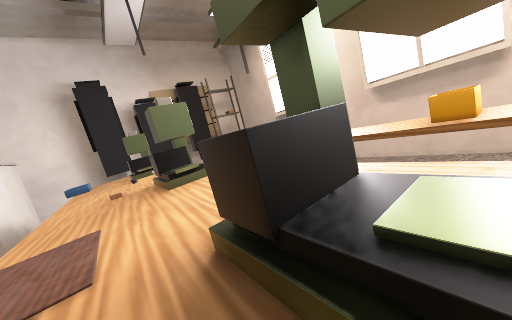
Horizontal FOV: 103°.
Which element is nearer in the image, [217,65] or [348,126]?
[348,126]

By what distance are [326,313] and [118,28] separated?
5244 mm

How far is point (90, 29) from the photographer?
4.40 metres

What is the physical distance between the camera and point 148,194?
150.1 cm

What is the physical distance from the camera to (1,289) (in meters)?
0.60

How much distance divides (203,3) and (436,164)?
5.46 meters

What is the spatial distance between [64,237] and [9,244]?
2.90m

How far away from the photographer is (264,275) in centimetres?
33.5

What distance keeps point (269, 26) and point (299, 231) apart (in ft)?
1.20

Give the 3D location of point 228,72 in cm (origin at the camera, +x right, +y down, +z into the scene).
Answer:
(-89.6, -285.1, 673.9)

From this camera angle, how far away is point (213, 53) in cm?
645.0

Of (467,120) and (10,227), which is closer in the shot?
(467,120)

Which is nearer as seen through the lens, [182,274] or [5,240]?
[182,274]

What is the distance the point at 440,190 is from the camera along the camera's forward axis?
29.3cm

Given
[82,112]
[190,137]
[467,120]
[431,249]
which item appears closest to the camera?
[431,249]

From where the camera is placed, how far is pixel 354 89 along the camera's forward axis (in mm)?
3841

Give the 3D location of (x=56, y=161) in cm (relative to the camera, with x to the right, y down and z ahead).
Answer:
(-418.9, 3.2, 434.2)

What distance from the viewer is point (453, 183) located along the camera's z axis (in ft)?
0.99

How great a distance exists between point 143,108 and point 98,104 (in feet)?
2.84

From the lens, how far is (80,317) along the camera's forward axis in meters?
0.41

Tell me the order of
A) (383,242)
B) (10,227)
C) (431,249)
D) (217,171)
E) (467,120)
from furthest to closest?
(10,227), (467,120), (217,171), (383,242), (431,249)

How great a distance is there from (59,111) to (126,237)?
17.500 ft

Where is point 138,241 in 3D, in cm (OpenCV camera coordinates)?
(-39.7, 27.6, 69.9)
